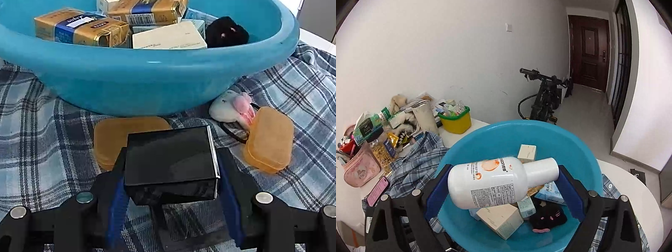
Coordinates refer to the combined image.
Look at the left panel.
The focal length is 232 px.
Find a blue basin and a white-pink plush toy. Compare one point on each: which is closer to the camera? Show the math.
Blue basin: at (132, 80), depth ≈ 11.0 cm
White-pink plush toy: at (231, 107), depth ≈ 20.8 cm
Comparison: 11.0 < 20.8
Answer: blue basin
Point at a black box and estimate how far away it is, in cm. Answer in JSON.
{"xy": [170, 159], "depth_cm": 10.0}
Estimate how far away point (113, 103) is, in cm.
16.7
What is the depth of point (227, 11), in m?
0.329
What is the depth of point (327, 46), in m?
0.475
